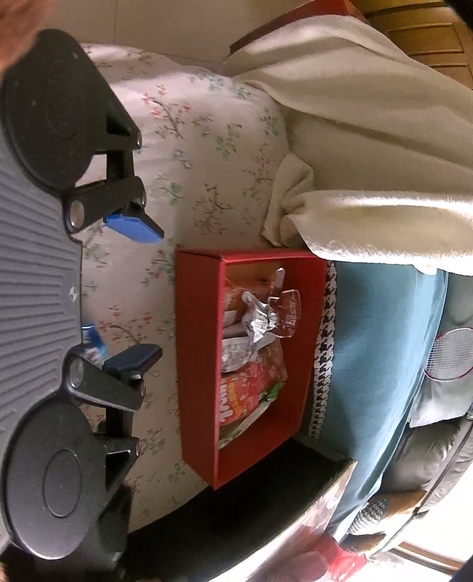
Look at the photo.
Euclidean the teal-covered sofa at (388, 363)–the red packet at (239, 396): 20.8 cm
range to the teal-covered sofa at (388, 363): 31.0 cm
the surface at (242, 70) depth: 32.0 cm
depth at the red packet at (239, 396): 31.8 cm
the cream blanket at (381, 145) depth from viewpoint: 22.4 cm
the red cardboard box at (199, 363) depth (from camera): 24.8 cm
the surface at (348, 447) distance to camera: 36.7 cm
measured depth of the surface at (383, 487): 87.7 cm
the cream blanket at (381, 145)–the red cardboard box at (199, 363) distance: 29.9 cm
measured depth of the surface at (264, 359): 36.2 cm
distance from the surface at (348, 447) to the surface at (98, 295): 44.1 cm
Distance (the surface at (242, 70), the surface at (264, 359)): 44.6 cm
